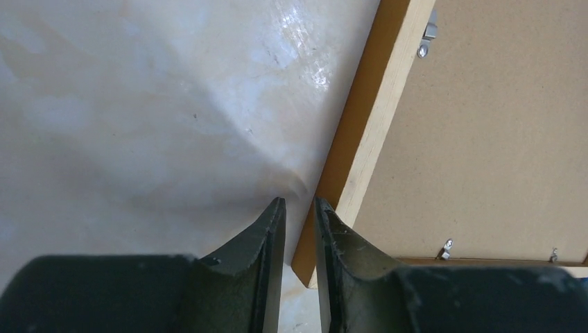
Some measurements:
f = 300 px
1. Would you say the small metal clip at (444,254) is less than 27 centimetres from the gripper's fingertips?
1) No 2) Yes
2) Yes
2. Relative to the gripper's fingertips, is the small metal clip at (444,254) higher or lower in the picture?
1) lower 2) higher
1) lower
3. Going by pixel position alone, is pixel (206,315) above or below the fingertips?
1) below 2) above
1) below
